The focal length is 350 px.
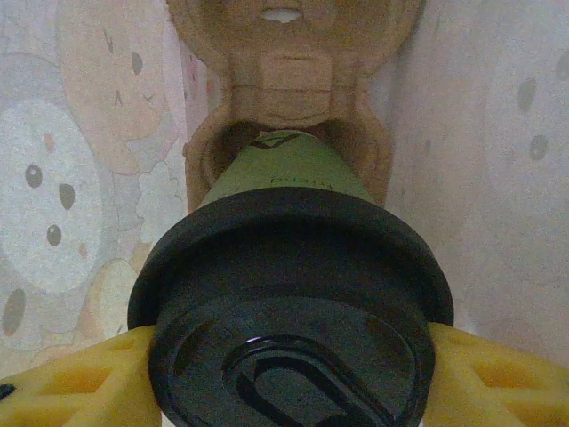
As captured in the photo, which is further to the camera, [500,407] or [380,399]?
[380,399]

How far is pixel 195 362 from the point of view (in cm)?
7.3

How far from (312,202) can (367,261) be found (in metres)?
0.017

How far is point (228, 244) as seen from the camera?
75 mm

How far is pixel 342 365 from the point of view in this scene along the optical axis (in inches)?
2.87

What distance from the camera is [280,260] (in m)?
0.069

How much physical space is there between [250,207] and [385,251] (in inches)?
1.26

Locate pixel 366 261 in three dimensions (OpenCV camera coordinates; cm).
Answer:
(1.7, 1.0, 7.3)

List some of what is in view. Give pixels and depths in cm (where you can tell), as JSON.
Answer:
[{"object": "brown pulp carrier", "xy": [284, 53]}, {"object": "cartoon-printed bag", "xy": [498, 133]}, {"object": "takeout coffee", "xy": [289, 268], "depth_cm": 6.7}, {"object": "round black plastic lid", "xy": [289, 348], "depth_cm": 6.9}]

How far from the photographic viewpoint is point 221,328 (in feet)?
0.224

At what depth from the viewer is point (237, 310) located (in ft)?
0.217

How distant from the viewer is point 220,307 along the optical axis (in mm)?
65

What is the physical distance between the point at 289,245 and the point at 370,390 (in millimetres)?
38

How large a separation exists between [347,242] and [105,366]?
0.186 feet

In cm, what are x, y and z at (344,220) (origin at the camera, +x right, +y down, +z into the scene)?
(1.2, 0.1, 7.3)

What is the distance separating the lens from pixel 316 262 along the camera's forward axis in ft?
0.223

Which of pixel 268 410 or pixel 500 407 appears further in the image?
pixel 268 410
